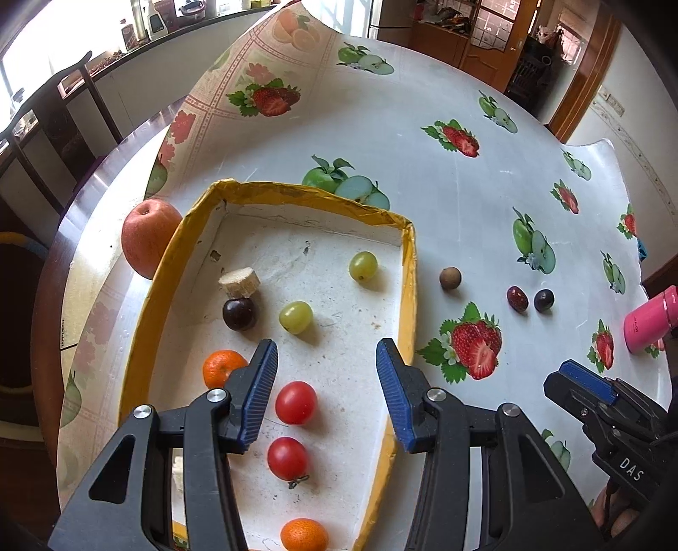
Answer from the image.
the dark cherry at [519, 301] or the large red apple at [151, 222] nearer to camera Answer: the large red apple
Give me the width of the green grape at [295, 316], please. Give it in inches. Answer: roughly 1.0 inches
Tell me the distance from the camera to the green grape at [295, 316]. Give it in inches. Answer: roughly 7.6 inches
